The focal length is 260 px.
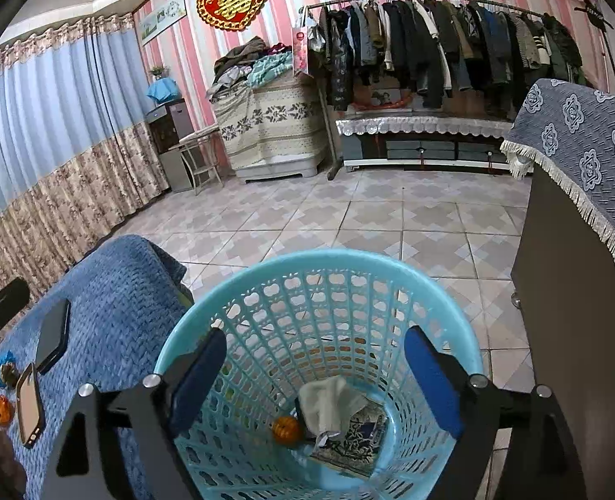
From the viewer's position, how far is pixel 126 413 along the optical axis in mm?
49

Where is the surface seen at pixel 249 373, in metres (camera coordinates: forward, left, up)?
(0.271, 0.069, -0.144)

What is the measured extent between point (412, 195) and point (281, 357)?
1.329m

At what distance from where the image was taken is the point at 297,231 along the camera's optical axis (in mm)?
1301

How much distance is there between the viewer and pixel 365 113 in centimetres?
170.2

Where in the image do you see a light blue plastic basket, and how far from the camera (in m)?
[447, 301], 0.170 m

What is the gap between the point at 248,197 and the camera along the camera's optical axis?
6.108 feet

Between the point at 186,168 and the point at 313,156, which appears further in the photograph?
the point at 186,168

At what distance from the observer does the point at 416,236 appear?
1.058 metres

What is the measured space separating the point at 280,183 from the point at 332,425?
1.859m

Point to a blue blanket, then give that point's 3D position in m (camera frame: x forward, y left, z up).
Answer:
(117, 301), at (0.271, 0.255, -0.066)

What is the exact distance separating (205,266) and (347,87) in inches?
52.71

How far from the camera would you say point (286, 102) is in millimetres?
1600

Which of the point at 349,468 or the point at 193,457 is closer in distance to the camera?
the point at 193,457

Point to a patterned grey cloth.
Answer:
(584, 159)

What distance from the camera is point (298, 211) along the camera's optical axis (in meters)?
1.476

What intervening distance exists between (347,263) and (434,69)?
1.543 m

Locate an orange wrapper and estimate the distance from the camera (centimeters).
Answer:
(287, 430), 28.3 centimeters

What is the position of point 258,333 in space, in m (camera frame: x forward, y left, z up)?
(0.273, 0.055, -0.093)

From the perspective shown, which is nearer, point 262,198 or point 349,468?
point 349,468

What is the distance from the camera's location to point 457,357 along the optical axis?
0.473ft

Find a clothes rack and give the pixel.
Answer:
[438,46]

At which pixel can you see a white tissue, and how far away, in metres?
(334, 401), 0.291 metres
